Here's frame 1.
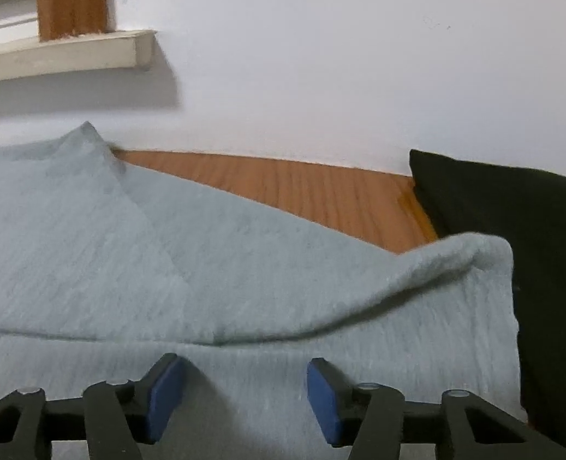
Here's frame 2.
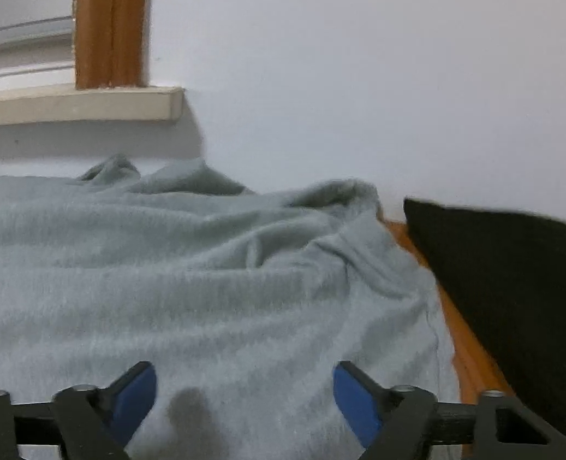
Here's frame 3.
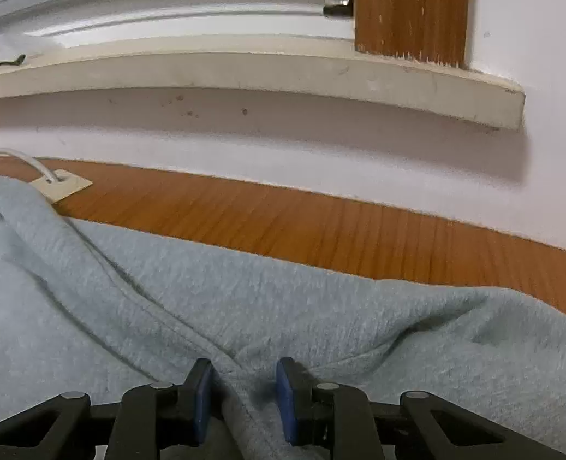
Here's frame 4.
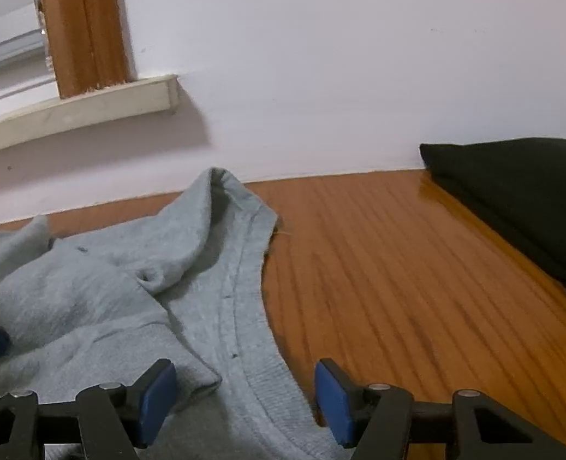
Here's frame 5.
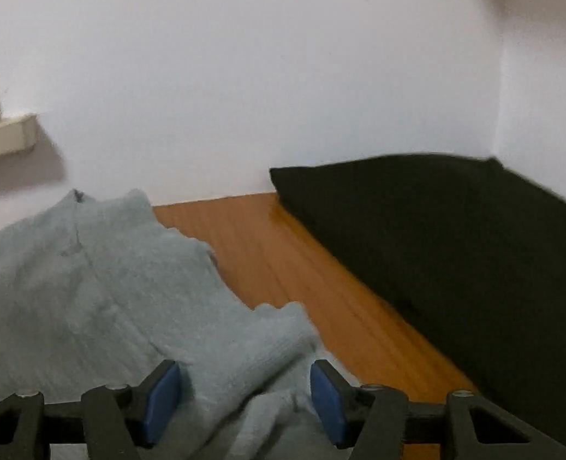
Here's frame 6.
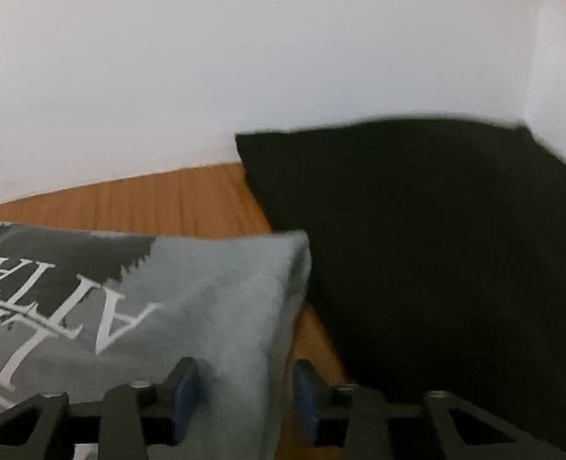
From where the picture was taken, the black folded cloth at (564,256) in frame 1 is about 24.5 cm away.
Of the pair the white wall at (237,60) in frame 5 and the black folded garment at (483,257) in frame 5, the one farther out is the white wall.
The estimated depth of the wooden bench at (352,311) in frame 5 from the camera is 23.3 cm.
